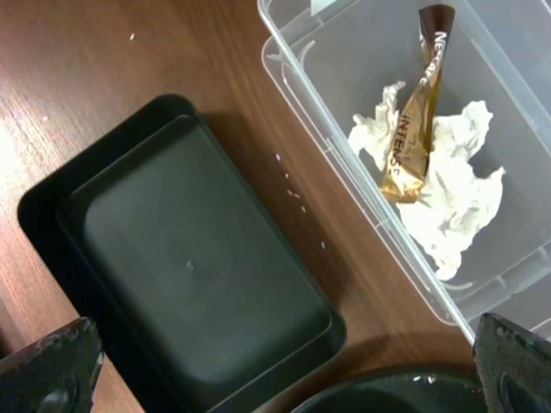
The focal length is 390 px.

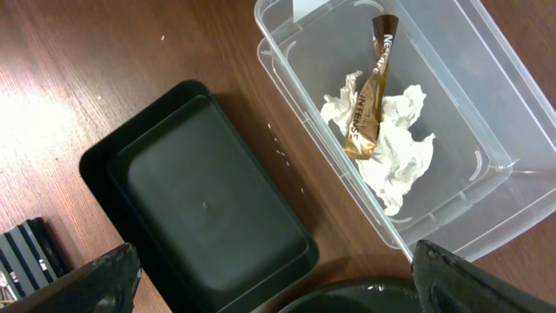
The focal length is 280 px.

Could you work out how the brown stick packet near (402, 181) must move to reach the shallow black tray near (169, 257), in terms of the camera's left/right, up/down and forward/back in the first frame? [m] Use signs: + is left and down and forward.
(0.213, 0.071, 0.036)
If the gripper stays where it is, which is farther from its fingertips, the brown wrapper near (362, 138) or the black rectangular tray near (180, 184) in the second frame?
black rectangular tray
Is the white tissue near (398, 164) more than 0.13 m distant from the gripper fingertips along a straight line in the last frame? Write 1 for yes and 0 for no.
1
